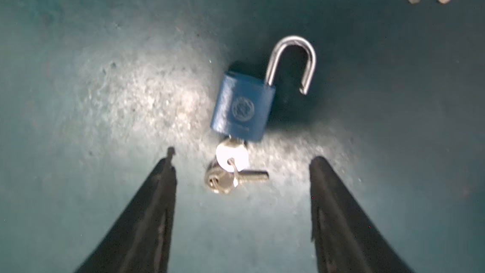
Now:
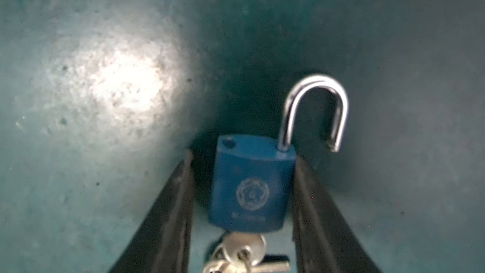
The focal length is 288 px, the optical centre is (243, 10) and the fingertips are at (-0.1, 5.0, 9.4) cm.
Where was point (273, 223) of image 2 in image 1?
[255, 132]
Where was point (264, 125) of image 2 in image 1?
[252, 69]
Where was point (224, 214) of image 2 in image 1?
[222, 123]
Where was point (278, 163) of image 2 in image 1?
[262, 90]
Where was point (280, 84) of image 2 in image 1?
[259, 39]
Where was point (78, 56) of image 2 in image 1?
[127, 18]
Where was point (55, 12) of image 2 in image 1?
out of view
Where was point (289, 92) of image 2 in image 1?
[273, 47]
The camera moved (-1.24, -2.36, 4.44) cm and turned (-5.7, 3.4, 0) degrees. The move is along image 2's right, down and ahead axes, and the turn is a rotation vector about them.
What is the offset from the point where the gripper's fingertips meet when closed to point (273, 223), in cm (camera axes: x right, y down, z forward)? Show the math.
Same point in image 1: (255, 132)
Lens distortion: small
With the camera's turn undone = (255, 132) rotated by (5.7, -3.4, 0) degrees = (238, 99)
Parallax in y = 99 - 223 = -124 px
Pixels from centre = 99 - 10 = 89 px
Depth = (focal length · move down - pixels from centre · move ahead) / parallax = (288 · (-2.36) - 89 · 4.44) / (-124) = (-679.68 - 395.16) / (-124) = -1074.84 / (-124) = 8.7 cm
Right of the camera ≈ 0.9 cm
Down from the camera ≈ 6.1 cm
Offset = (right, down, depth) - fingertips = (0.9, 6.1, 8.7) - (-0.1, 5.0, 9.4) = (1.0, 1.1, -0.7) cm
Between the fingers? yes
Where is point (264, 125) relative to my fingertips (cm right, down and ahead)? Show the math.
Same point in image 1: (252, 69)
Lens distortion: small
With the camera's turn undone = (252, 69) rotated by (5.7, -3.4, 0) degrees = (235, 40)
Parallax in y = 40 - 125 = -85 px
Pixels from centre = 40 - 10 = 30 px
Depth = (focal length · move down - pixels from centre · move ahead) / parallax = (288 · (-2.36) - 30 · 4.44) / (-85) = (-679.68 - 133.2) / (-85) = -812.88 / (-85) = 9.6 cm
Right of the camera ≈ 0.7 cm
Down from the camera ≈ 3.6 cm
Offset = (right, down, depth) - fingertips = (0.7, 3.6, 9.6) - (-0.1, 5.0, 9.4) = (0.8, -1.4, 0.2) cm
Between the fingers? maybe
